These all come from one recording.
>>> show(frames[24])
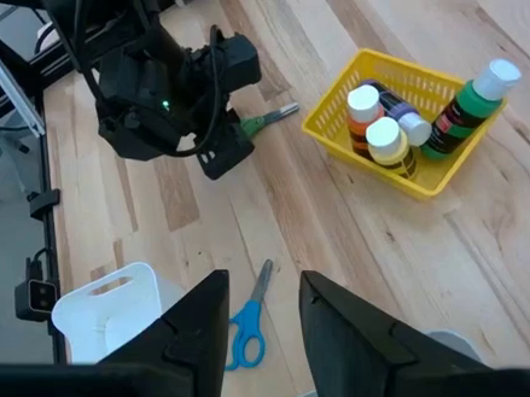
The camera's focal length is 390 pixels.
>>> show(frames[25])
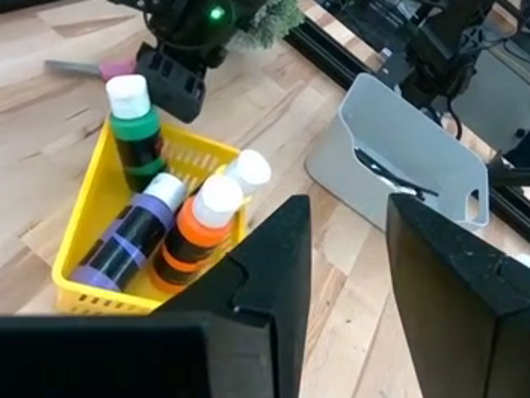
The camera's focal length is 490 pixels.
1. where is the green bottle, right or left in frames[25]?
left
